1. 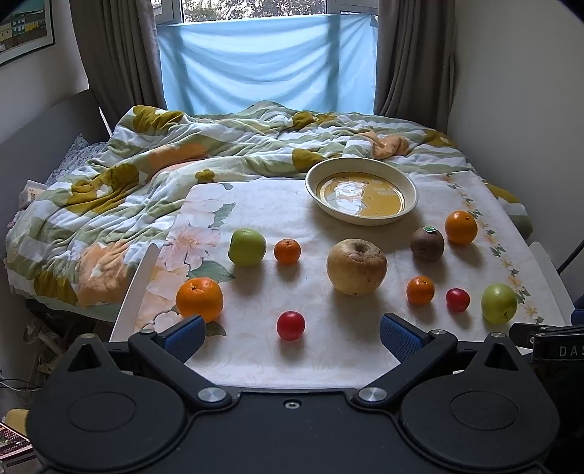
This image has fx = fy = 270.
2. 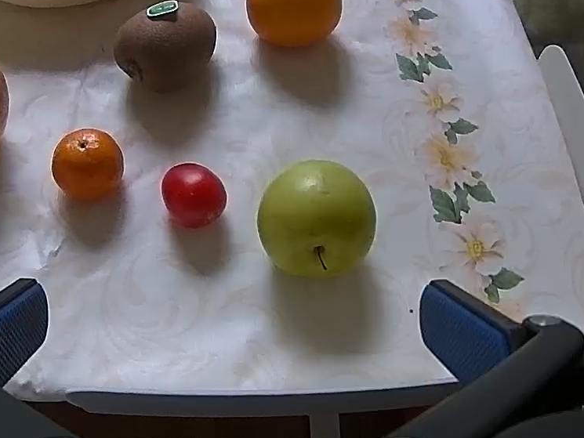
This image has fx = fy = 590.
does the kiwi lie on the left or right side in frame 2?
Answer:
Left.
